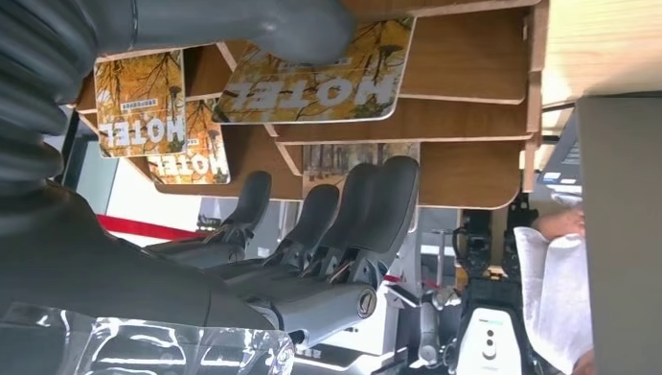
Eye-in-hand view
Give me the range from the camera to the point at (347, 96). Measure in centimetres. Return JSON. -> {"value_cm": 10.4}
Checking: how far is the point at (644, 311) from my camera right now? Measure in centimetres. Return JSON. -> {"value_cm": 22.9}
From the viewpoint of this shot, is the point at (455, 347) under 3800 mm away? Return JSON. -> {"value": true}
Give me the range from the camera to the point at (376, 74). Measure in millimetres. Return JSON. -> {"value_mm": 105}
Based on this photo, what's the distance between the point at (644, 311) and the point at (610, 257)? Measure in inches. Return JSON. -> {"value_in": 1.4}
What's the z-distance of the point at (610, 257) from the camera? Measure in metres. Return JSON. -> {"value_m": 0.251}
